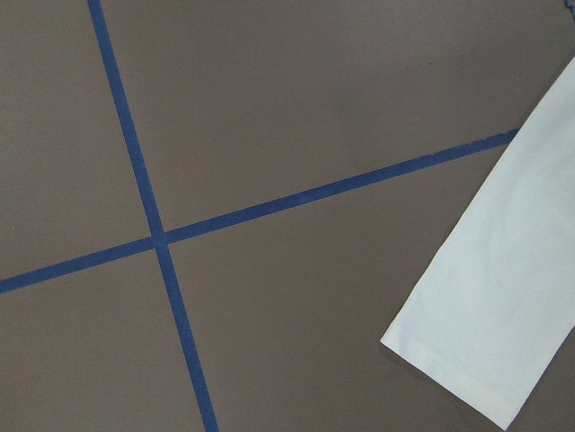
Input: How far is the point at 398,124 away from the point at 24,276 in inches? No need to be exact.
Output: 13
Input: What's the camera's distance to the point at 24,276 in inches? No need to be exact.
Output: 13
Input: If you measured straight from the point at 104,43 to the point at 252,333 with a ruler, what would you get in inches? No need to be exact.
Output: 10
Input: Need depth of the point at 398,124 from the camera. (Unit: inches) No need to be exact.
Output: 14
